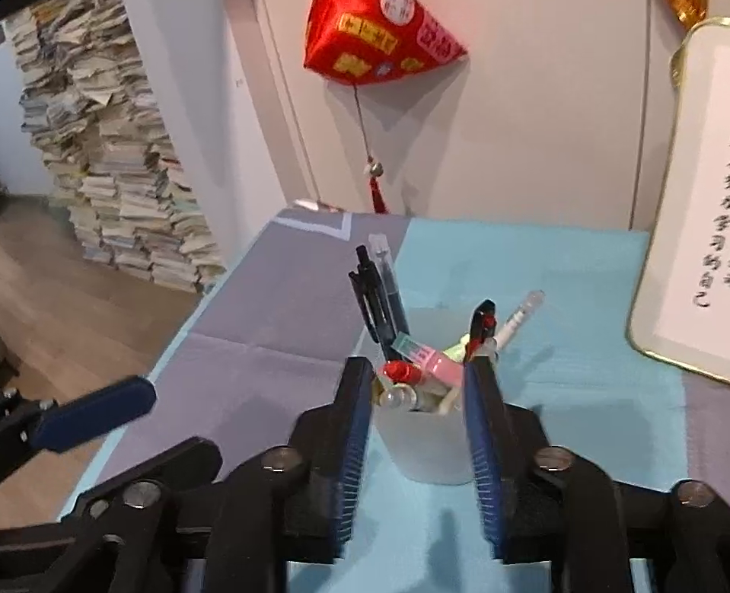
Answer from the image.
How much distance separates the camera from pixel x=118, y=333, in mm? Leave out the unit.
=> 1290
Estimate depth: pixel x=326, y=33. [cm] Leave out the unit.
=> 42.6
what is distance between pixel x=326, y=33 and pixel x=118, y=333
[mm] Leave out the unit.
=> 1183
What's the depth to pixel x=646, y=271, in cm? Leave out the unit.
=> 28.3
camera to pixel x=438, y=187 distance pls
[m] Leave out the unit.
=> 0.700
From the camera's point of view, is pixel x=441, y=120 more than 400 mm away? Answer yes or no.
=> yes
